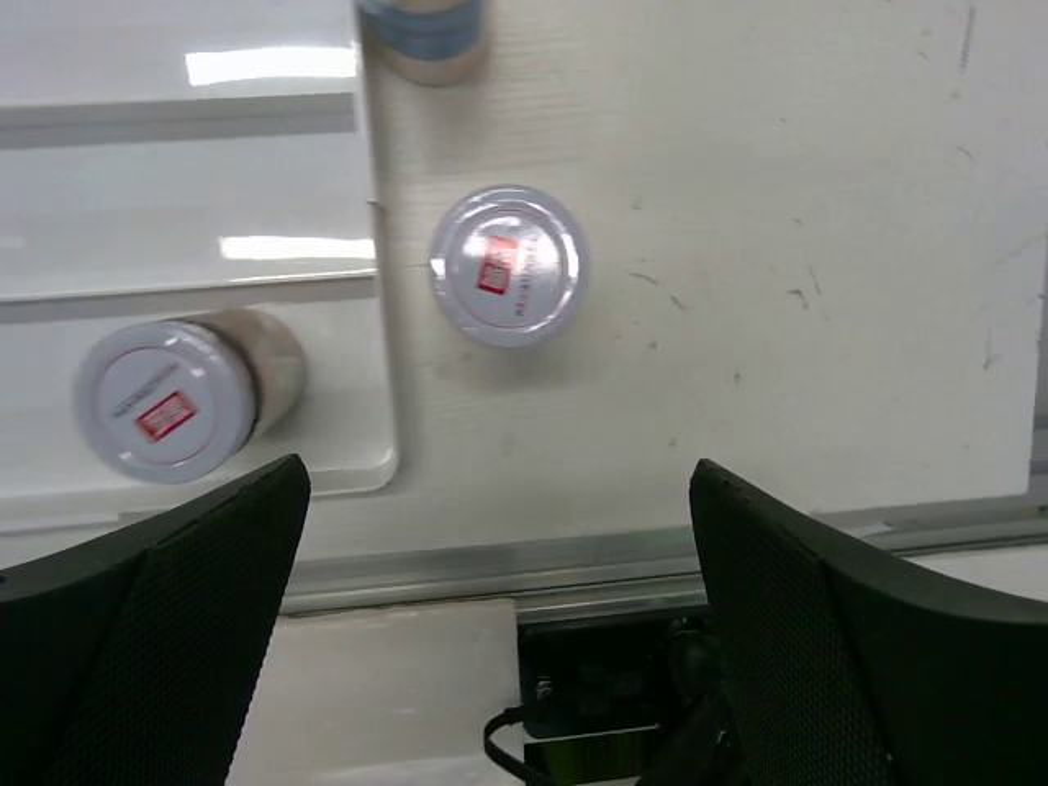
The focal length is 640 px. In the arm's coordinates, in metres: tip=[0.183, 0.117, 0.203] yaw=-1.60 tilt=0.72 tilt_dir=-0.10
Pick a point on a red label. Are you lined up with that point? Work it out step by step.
Red label: at (166, 416)
Where the gripper would land if it went straight down: (489, 372)
Error right in the image ≈ -0.121 m
Error up in the image ≈ -0.005 m
Image right, in the arm's axes = (cos(yaw), sin(yaw)) = (cos(-1.60), sin(-1.60)) = (-0.029, -1.000)
Image up, in the arm's axes = (-sin(yaw), cos(yaw)) = (1.000, -0.029)
Move = error right × image right + error up × image up = -0.121 × (-0.029, -1.000) + (-0.005) × (1.000, -0.029) = (-0.001, 0.121) m
Target = tip + move = (0.183, 0.117) + (-0.001, 0.121) = (0.182, 0.238) m
Distance to move = √((-0.001)² + 0.121²) = 0.121 m
Lined up (within 0.02 m)? 0.121 ≥ 0.02, so no
